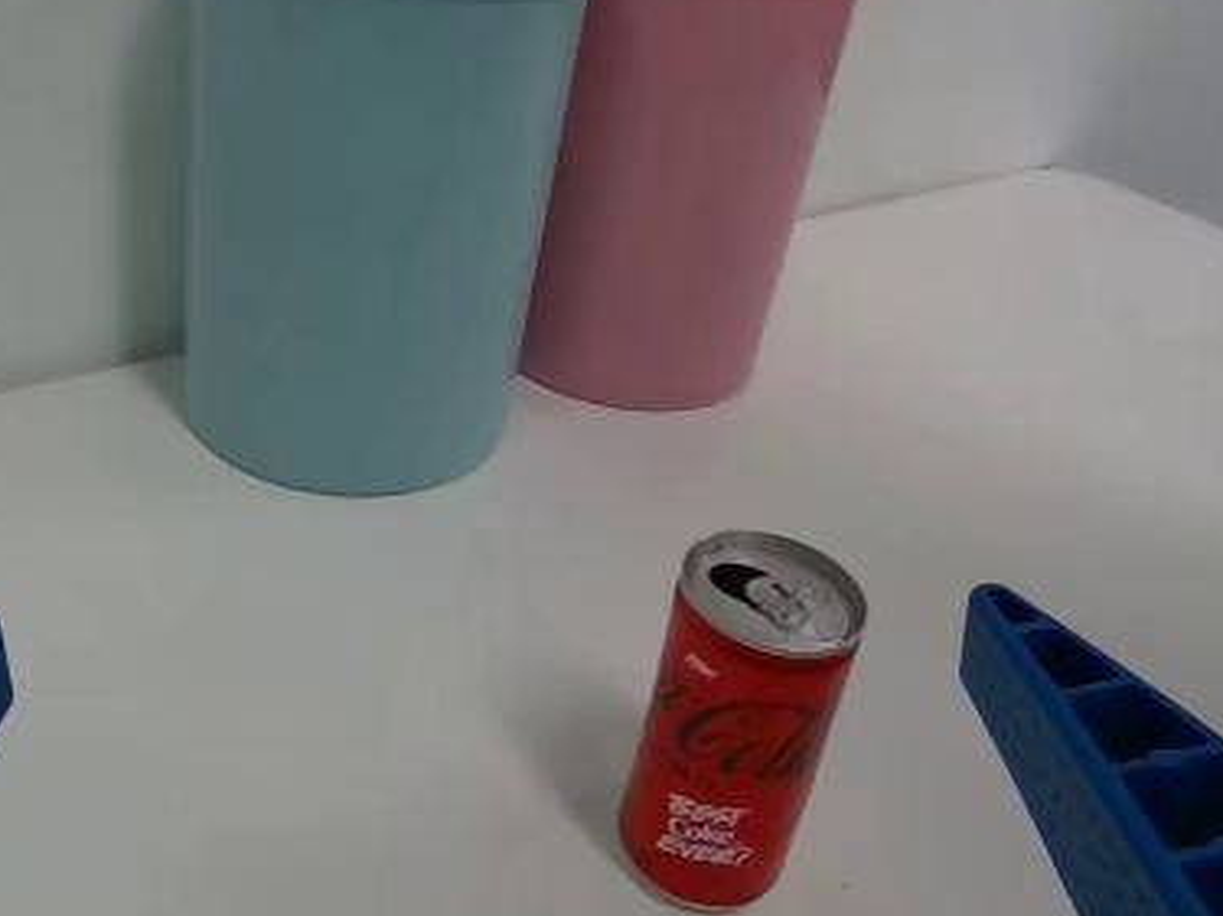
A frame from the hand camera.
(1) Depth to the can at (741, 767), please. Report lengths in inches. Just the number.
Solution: 13.8
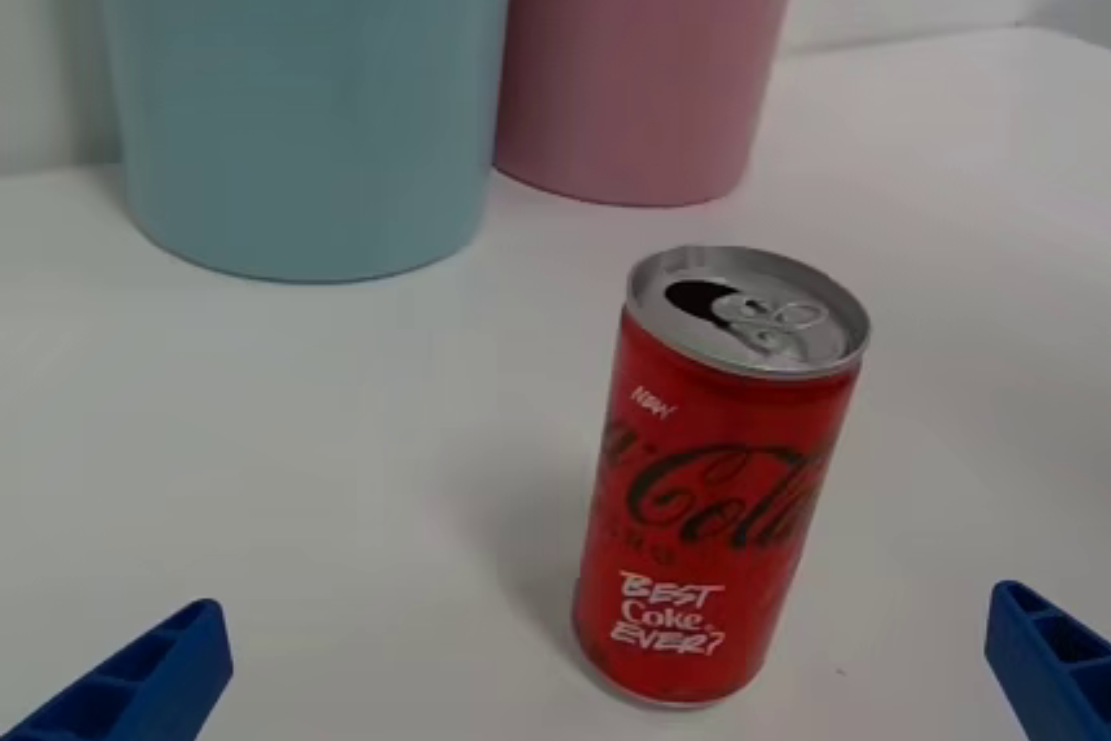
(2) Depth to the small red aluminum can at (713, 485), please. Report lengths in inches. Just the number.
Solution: 8.3
